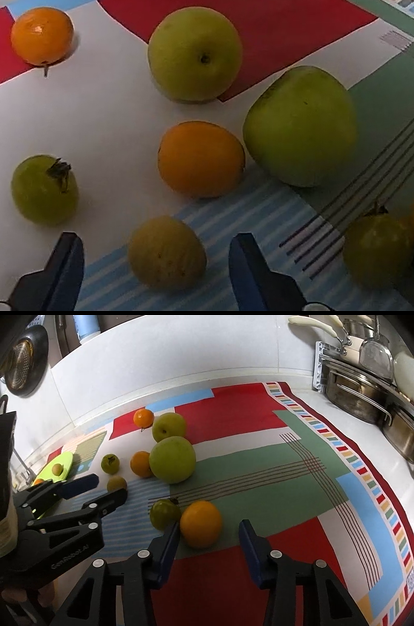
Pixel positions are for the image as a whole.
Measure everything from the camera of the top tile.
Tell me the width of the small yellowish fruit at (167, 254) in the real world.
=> 2.5 centimeters
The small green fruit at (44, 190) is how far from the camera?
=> 14.2 centimeters
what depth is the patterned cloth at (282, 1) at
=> 27.1 centimeters
